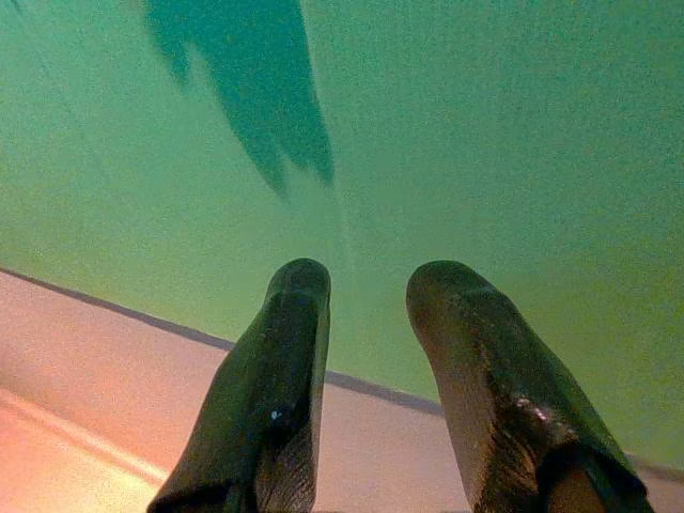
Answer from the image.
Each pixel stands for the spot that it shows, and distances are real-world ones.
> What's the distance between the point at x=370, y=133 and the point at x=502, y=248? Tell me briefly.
I get 0.062m.
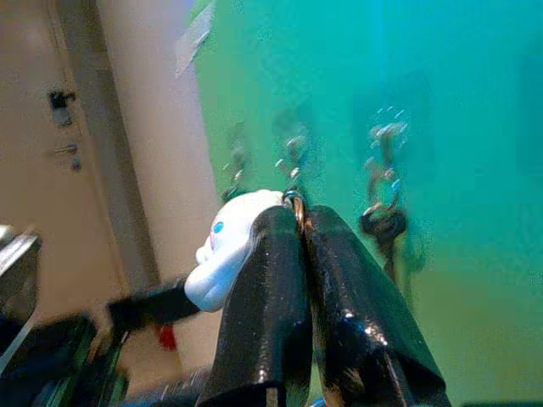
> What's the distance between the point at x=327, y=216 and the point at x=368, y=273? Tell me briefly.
I get 0.026m.
